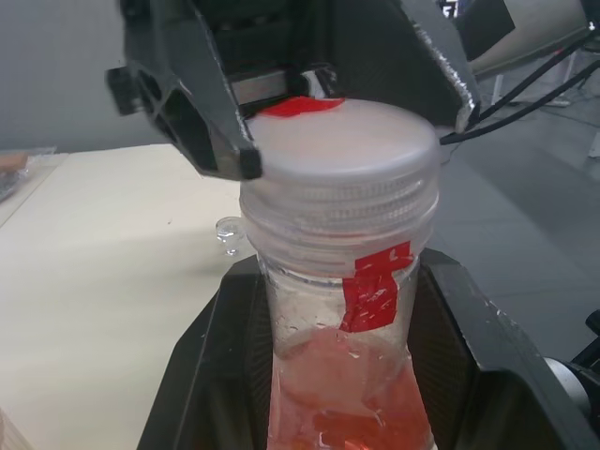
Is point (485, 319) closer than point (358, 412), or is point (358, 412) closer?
point (485, 319)

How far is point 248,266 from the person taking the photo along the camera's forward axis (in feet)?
0.256

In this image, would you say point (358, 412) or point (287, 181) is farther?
point (358, 412)

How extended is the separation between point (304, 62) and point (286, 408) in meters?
0.095

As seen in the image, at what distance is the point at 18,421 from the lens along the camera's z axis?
8.80 inches

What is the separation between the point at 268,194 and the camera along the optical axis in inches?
2.35

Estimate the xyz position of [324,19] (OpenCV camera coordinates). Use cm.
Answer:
(0.7, -5.5, 9.9)

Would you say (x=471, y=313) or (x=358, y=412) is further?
(x=358, y=412)

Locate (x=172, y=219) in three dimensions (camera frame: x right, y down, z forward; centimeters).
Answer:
(-14.0, -0.5, 41.3)

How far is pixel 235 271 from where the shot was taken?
0.077 meters

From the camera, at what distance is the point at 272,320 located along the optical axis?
2.97 inches

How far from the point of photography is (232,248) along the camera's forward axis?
14.30 inches

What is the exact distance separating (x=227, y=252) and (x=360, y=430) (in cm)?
29.0

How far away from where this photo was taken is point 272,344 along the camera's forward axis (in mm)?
77

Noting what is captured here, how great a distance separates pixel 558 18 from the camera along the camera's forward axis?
0.705 ft

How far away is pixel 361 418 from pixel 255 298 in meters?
0.040

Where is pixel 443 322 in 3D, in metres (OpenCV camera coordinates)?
(0.024, 0.017, 0.061)

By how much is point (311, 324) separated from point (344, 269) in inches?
0.58

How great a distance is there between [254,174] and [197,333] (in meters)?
0.029

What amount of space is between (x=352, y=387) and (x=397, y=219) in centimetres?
4.1

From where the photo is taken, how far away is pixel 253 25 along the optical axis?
0.103 m
